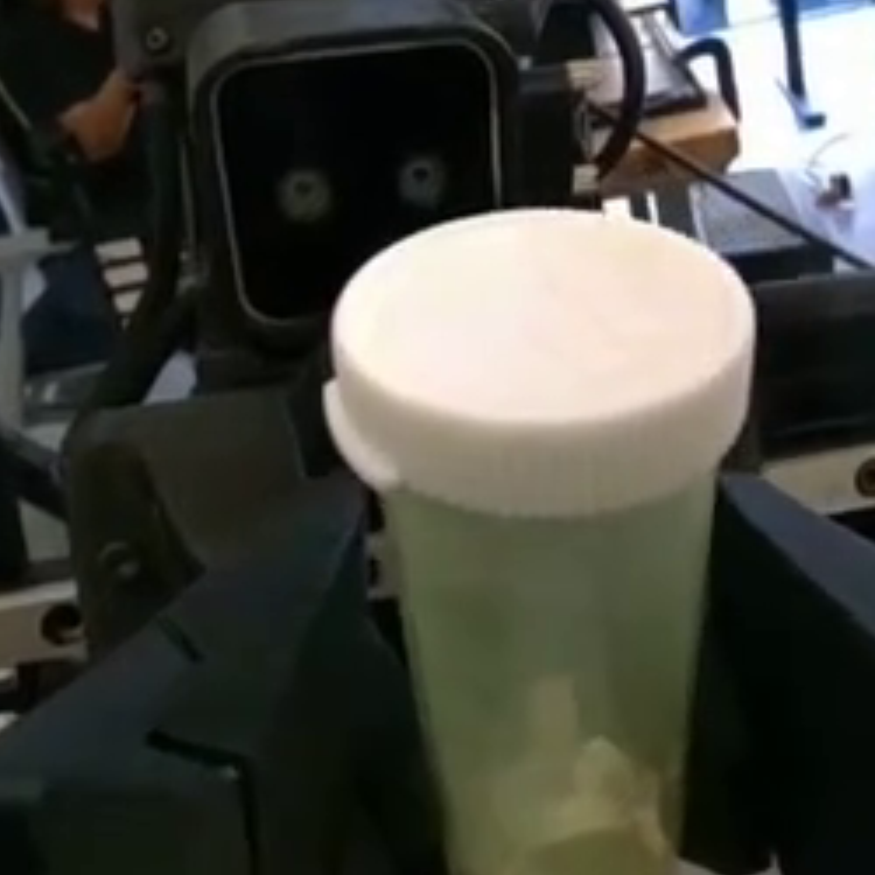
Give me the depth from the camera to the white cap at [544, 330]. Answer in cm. 7.4 cm
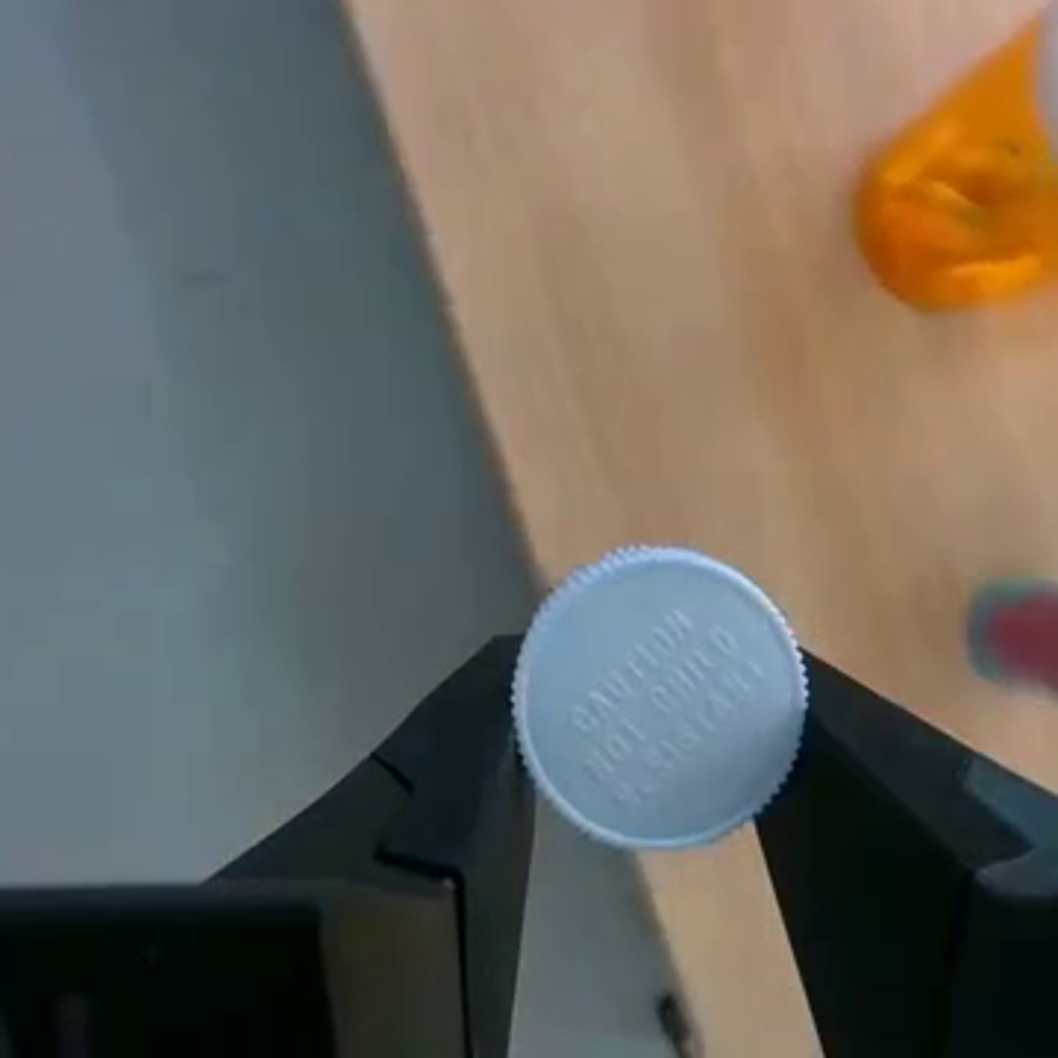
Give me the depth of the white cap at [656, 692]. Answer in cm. 8.4 cm
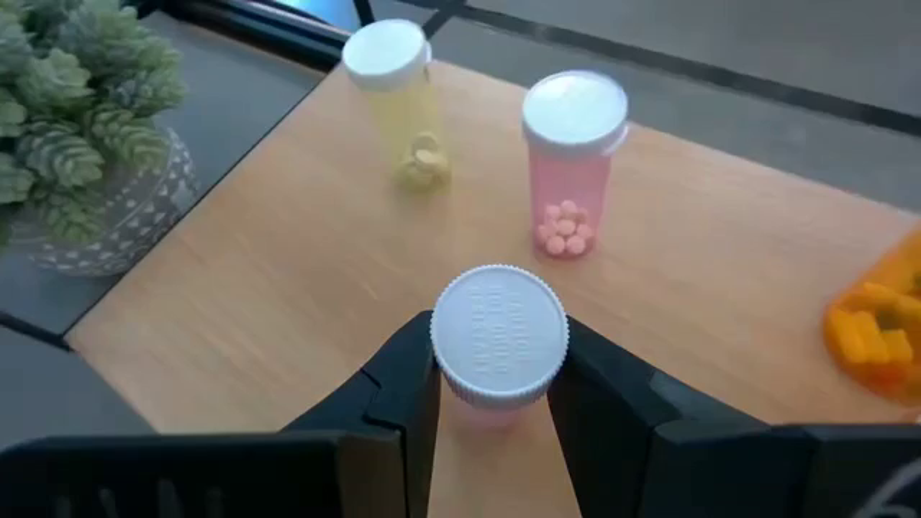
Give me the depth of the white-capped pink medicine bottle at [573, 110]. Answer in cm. 11.7 cm
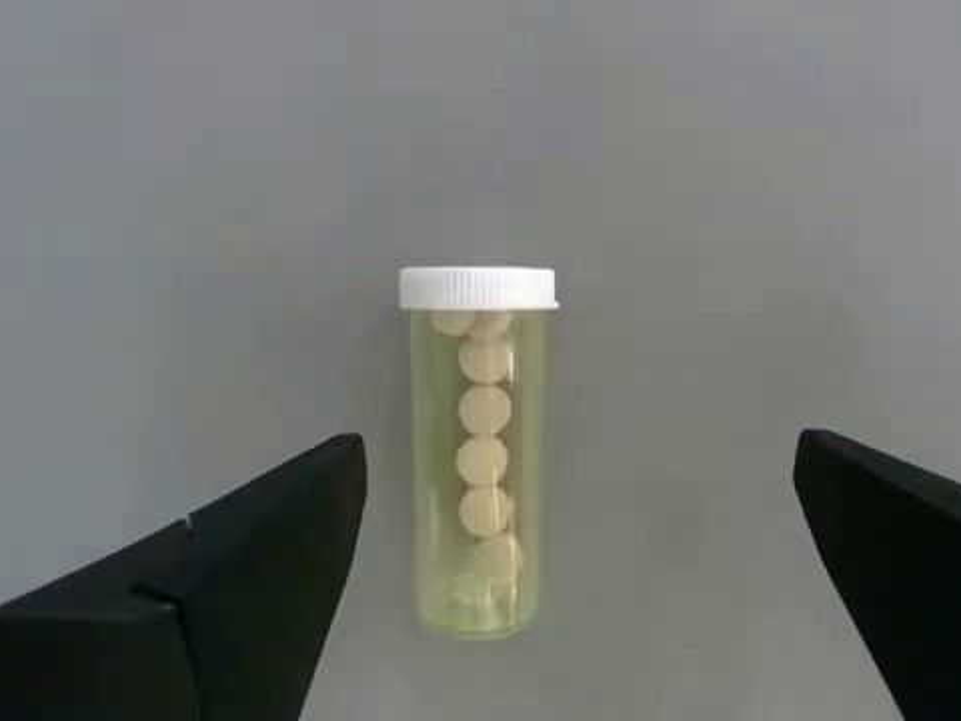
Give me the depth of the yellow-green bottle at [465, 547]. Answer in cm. 12.7 cm
